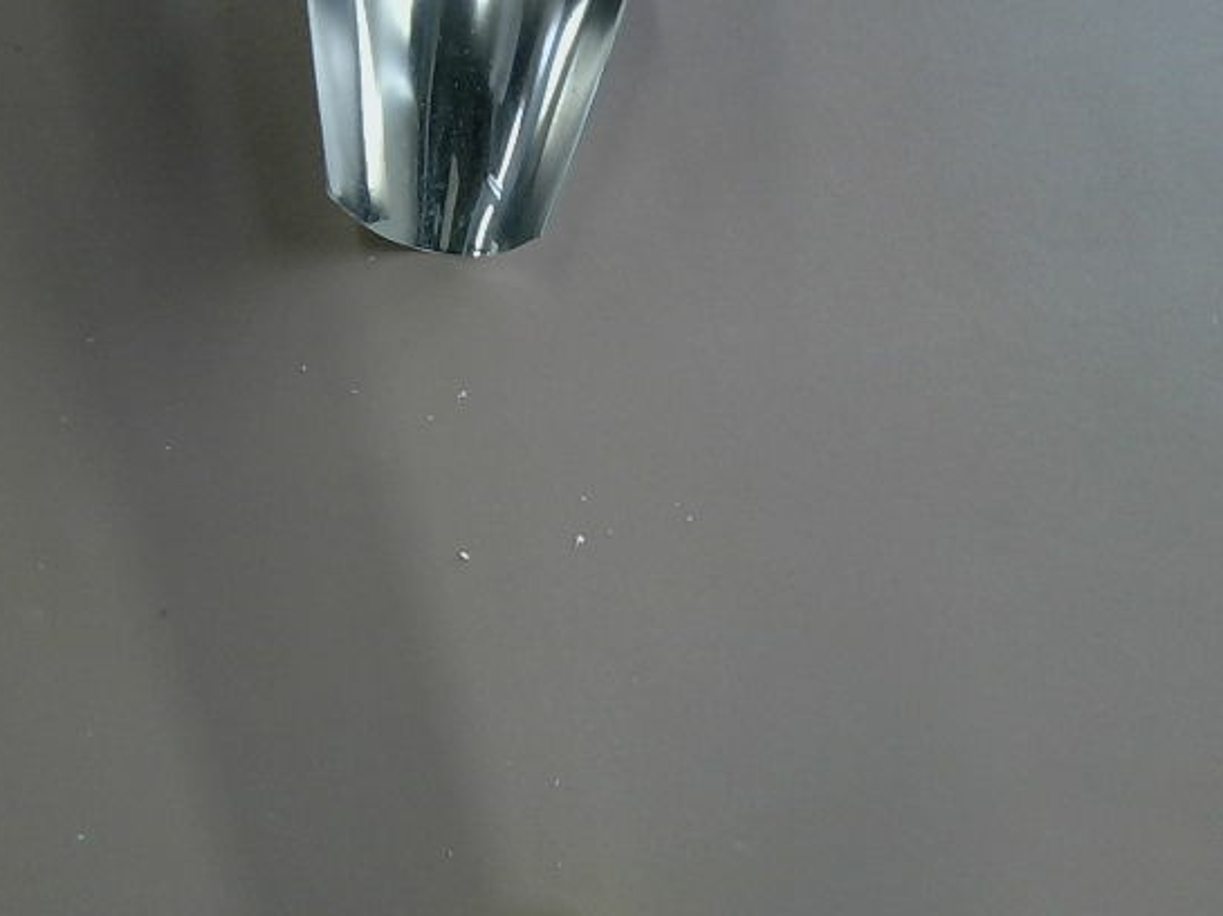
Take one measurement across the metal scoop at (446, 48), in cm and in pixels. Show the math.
True span ~ 8.9 cm
Endpoints: (310, 48), (611, 48)
Span in the image = 611 - 310 = 301 px
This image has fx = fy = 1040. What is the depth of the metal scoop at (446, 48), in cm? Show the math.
Depth = focal length * true span / span in the image = 1040 * 8.9 / 301 = 30.8 cm
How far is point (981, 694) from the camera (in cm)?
35.7
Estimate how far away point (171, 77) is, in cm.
33.6
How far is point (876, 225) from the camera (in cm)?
33.8
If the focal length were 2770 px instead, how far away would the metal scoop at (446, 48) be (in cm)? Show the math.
Depth = focal length * true span / span in the image = 2770 * 8.9 / 301 = 81.9 cm
